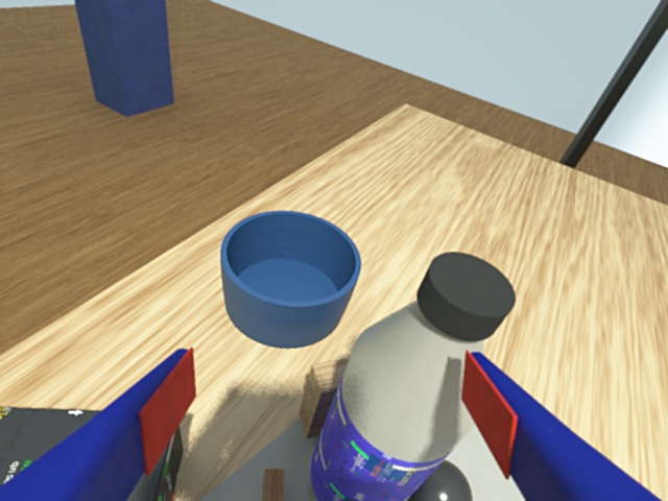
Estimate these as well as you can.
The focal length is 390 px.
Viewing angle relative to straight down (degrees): 50
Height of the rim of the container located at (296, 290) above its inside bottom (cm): 5.4
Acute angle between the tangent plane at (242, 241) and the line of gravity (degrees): 2
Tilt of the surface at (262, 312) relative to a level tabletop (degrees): 88
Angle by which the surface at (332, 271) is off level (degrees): 84
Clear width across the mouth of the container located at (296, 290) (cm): 10.6
